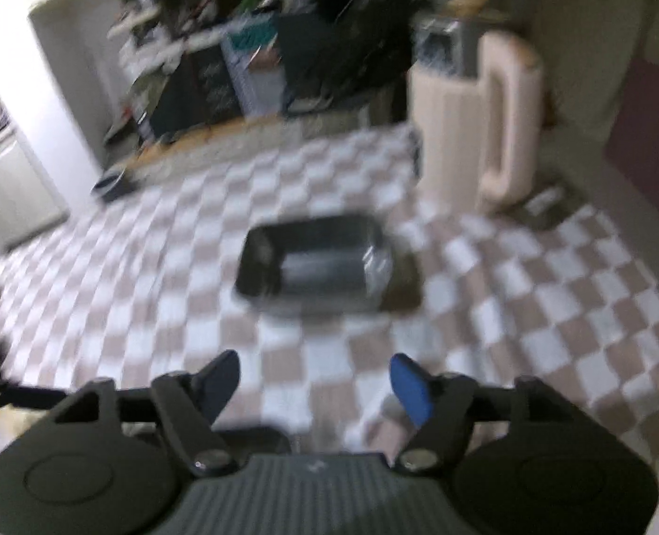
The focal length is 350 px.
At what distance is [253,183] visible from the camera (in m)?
0.477

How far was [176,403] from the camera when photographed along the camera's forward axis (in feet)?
0.239

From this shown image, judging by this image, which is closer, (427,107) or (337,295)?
(337,295)

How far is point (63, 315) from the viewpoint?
1.212 feet

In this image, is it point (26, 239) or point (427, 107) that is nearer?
point (427, 107)

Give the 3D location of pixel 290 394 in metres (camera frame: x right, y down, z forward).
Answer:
(-0.031, 0.101, 0.265)

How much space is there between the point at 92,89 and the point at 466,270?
99.66 inches

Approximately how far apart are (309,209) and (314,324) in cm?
16.4

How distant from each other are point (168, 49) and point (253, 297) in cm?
194.9

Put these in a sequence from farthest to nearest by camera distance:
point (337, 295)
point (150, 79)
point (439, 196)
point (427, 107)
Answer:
point (150, 79) > point (439, 196) > point (427, 107) > point (337, 295)

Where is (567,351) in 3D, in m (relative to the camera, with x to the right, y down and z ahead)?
(0.203, 0.069, 0.240)

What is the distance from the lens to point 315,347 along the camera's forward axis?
11.45 inches

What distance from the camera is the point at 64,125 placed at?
1.555m

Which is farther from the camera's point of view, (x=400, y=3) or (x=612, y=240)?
(x=400, y=3)

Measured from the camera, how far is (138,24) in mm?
1394

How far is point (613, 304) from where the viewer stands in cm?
25.5

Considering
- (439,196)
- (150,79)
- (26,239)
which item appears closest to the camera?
(439,196)

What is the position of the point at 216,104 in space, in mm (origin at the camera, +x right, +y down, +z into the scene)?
(-654, -965, 1827)

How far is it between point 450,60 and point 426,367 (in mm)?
273

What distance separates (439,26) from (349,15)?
159.0cm

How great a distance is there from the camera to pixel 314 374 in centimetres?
27.4

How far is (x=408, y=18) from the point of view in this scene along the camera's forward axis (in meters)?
1.500

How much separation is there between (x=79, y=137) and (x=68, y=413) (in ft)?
7.623
